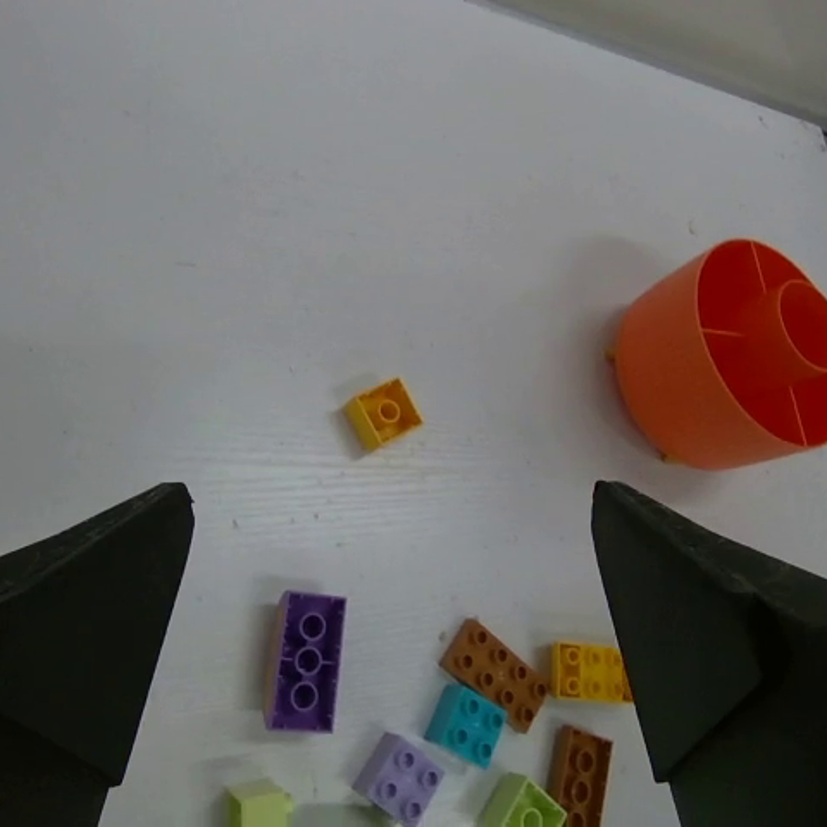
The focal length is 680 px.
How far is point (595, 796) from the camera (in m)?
0.382
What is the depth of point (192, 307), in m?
0.370
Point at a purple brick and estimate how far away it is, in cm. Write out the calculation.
Pixel: (302, 671)
Edges: (297, 730), (312, 595)
Span in the image = sqrt((312 - 297)^2 + (730 - 595)^2) = 136 px
True span: about 6.2 cm
Depth = focal length * true span / span in the image = 680 * 6.2 / 136 = 31.0 cm
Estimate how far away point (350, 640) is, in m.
0.355
